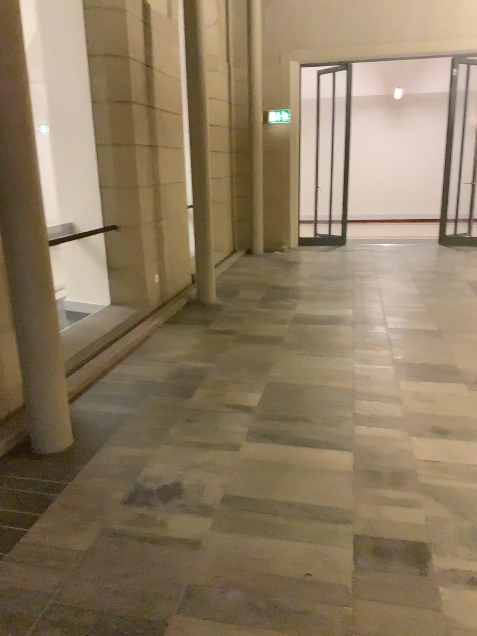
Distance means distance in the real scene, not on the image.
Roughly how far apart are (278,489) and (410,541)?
0.64 meters

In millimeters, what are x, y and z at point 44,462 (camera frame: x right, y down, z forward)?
(-1017, 797, 2797)

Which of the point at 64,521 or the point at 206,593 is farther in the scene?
the point at 64,521

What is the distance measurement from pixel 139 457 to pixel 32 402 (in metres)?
0.66

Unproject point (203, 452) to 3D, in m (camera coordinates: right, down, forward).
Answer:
(-0.18, 0.76, 2.87)

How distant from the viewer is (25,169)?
258 centimetres

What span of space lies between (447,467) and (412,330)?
7.47 feet

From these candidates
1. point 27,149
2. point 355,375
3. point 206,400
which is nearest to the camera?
point 27,149

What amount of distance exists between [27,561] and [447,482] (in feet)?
6.21

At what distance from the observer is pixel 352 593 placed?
6.24 feet

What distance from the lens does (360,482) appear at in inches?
101

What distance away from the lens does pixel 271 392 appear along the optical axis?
11.8 ft

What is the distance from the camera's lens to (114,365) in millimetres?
4090

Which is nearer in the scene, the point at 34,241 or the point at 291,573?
the point at 291,573

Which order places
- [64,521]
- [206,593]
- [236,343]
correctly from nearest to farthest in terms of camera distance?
[206,593], [64,521], [236,343]

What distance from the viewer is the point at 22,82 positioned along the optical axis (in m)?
2.49

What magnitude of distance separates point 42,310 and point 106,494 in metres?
0.98

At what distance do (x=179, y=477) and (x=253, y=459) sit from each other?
0.41 meters

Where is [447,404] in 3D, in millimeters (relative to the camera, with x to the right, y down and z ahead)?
(1333, 597, 3369)

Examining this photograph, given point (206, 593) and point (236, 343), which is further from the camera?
point (236, 343)

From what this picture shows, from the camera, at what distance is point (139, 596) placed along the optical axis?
6.24ft

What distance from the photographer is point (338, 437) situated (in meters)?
3.00

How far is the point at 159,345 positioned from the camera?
4531 mm
